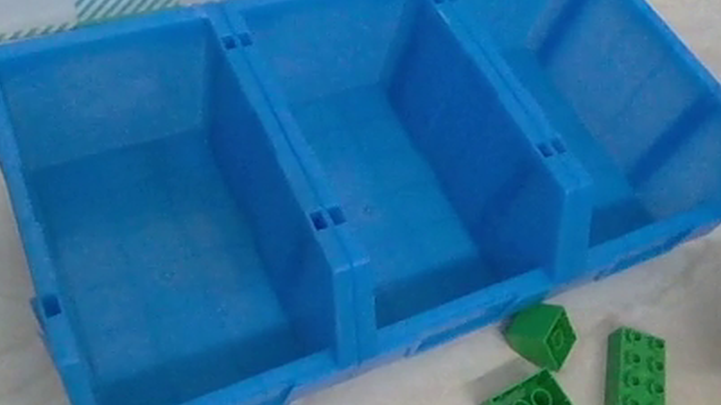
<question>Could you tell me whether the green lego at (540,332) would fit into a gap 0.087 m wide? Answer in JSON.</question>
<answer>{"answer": true}</answer>
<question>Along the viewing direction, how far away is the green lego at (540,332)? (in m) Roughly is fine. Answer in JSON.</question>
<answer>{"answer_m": 0.46}</answer>
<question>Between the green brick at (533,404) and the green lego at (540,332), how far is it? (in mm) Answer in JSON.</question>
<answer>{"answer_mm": 47}</answer>
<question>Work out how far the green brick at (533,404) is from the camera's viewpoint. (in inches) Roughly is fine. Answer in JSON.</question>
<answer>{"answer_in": 17}</answer>
